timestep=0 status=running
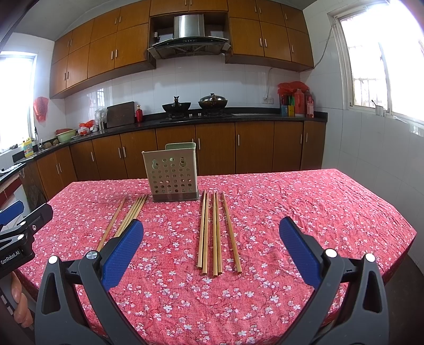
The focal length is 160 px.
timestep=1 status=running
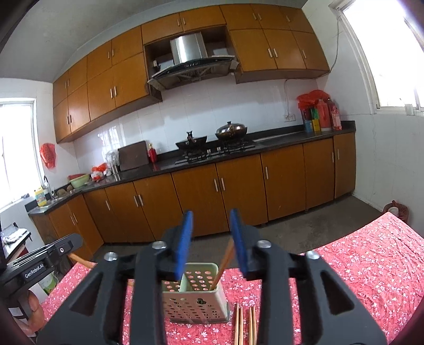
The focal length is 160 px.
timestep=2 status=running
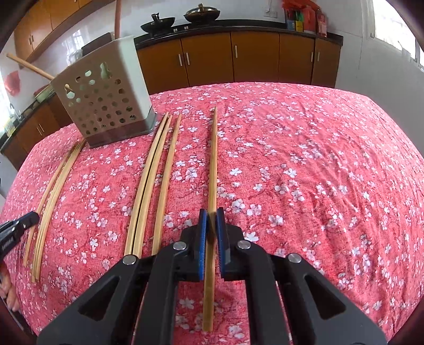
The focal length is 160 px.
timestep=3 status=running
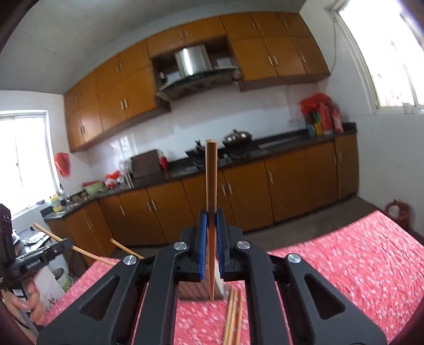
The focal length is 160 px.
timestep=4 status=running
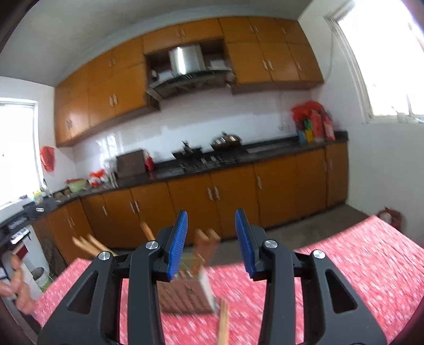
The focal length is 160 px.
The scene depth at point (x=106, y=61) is 1.34 m.
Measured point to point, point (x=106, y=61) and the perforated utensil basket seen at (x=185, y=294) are 2.32 m apart.
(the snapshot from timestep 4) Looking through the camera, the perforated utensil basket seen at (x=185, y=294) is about 0.24 m away.
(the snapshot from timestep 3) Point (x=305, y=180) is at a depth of 1.40 m.
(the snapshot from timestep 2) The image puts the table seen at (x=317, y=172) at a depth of 0.15 m.
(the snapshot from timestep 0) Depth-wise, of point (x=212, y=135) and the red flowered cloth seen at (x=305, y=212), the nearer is the red flowered cloth seen at (x=305, y=212).
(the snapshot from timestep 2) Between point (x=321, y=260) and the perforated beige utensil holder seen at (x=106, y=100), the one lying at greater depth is the perforated beige utensil holder seen at (x=106, y=100).
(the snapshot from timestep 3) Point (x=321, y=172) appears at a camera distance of 1.36 m.
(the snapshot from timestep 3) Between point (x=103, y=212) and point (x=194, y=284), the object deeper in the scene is point (x=103, y=212).
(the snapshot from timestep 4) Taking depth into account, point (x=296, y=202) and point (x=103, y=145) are 2.51 m apart.
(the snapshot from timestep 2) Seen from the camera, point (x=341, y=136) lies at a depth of 0.18 m.
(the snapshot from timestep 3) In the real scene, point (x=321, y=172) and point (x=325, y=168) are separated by 0.06 m, point to point.
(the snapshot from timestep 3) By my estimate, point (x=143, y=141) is 2.03 m from the camera.
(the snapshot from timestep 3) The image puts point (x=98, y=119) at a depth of 1.62 m.
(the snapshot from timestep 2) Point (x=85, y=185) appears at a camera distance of 0.17 m.
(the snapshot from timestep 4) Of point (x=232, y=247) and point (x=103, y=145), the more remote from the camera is point (x=103, y=145).
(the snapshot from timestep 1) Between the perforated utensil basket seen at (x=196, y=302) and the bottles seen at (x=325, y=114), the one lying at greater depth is the bottles.
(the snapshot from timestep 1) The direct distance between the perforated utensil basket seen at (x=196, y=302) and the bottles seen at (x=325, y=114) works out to 1.89 m.
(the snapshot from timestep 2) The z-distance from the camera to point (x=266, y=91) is 0.28 m.
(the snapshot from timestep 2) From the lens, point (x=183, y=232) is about 0.09 m away.
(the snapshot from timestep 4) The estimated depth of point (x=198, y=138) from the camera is 1.89 m.
